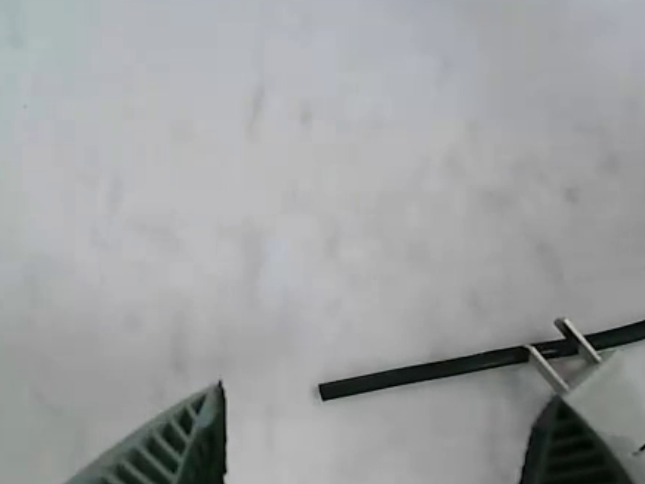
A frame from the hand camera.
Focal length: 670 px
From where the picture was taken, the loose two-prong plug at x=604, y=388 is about 18.0 cm away.
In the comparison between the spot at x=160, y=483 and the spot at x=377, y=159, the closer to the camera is the spot at x=160, y=483.
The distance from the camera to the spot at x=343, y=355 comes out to 17.8 cm.
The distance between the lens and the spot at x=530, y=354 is 18.2 cm.
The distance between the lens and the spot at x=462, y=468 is 17.5 cm.
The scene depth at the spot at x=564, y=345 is 18.3 cm.
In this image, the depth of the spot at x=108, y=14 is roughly 19.1 cm.
